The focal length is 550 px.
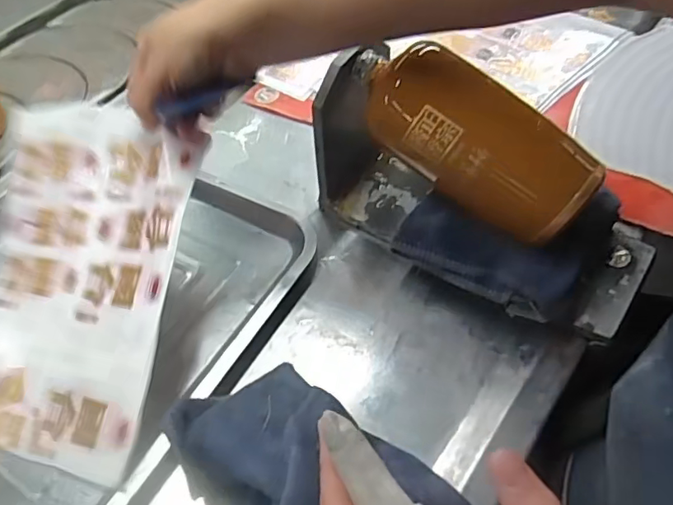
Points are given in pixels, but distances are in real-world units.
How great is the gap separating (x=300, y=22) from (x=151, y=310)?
0.699 feet

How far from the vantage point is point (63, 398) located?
0.379m

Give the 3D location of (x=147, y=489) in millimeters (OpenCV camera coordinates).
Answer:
(-121, 151, 340)

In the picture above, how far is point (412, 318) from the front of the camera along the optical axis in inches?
17.20

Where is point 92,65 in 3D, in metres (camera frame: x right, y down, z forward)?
(-0.282, -0.217, 0.608)

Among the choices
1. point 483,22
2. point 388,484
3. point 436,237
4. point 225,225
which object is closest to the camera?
point 388,484

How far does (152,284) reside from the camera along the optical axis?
369 mm

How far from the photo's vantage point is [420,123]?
389mm

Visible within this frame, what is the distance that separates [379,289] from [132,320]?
0.645 ft

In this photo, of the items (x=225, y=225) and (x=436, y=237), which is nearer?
(x=436, y=237)

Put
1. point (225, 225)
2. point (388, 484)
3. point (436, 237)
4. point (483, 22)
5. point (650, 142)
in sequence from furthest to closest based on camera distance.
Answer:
point (650, 142), point (225, 225), point (436, 237), point (483, 22), point (388, 484)

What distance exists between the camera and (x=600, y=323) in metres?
0.416

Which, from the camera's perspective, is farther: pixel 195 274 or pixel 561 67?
pixel 561 67

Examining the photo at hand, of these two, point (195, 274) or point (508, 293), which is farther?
point (195, 274)

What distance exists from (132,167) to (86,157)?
45 millimetres

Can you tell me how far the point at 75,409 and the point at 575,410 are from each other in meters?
0.355

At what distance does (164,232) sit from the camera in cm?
37.5

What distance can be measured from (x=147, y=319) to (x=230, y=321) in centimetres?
8.4

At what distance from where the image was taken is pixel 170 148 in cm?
39.0

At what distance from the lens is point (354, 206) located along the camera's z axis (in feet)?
1.641

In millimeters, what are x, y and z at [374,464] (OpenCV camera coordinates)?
(16, 95, 250)

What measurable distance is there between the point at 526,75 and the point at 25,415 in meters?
0.732

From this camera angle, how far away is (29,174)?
0.449m
